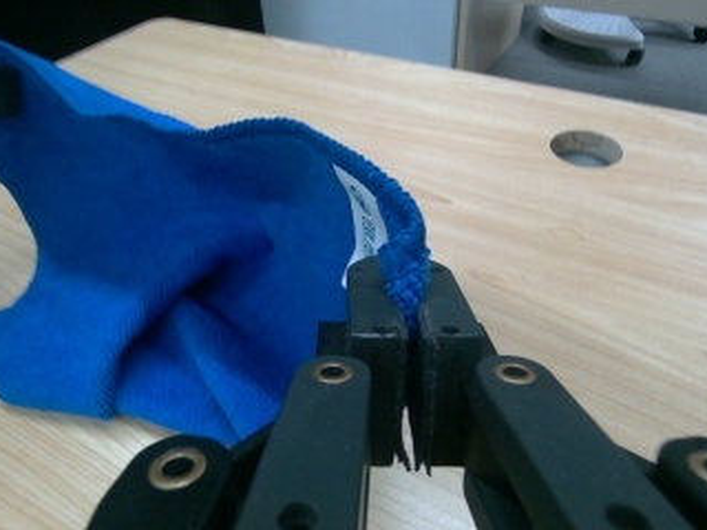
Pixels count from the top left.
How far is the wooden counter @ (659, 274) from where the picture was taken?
26.2 cm
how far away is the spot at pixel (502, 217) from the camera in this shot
30.3 cm
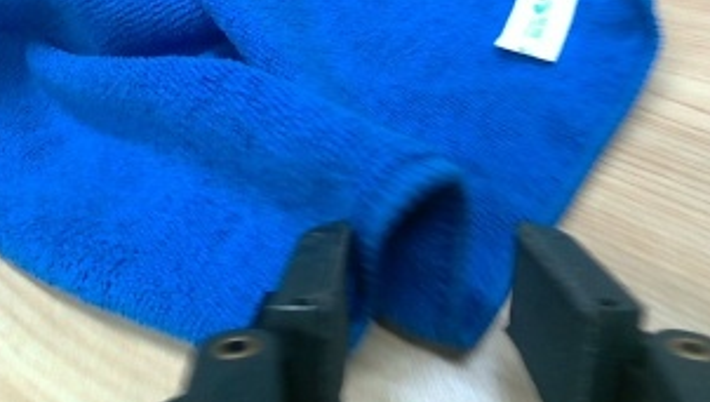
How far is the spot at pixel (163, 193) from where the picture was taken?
15.8 cm
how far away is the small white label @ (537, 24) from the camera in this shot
17.9 cm
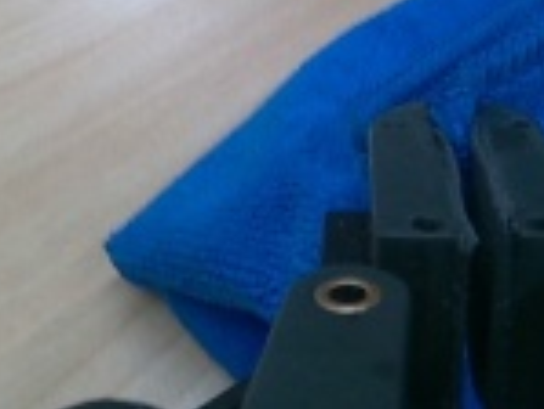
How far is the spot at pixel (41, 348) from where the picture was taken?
18.6 cm
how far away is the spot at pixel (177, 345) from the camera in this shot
18.5 cm
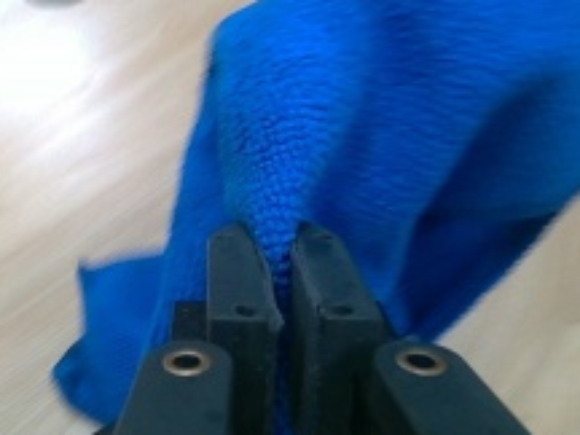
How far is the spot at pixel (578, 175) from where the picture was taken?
14.3 cm
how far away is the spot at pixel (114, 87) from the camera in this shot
33.4 cm
